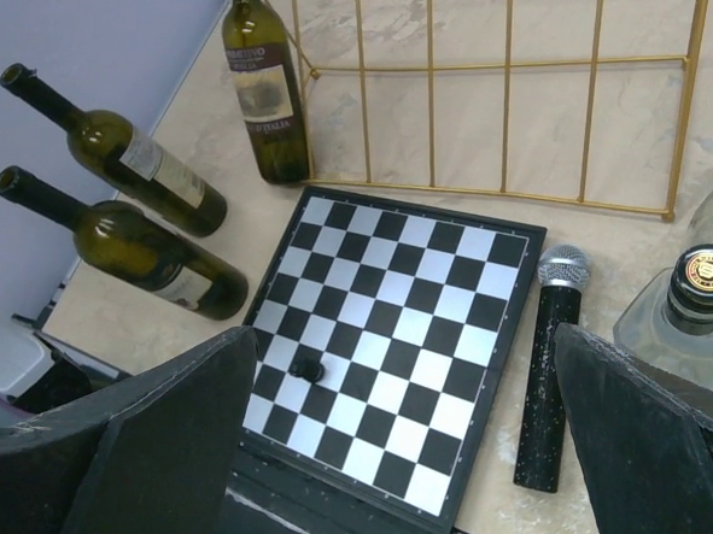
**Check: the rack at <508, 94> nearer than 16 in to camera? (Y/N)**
N

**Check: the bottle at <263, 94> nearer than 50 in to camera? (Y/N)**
Y

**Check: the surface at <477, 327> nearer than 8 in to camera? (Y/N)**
N

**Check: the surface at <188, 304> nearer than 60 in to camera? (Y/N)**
Y

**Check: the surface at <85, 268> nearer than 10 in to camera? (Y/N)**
N

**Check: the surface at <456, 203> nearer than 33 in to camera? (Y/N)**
Y

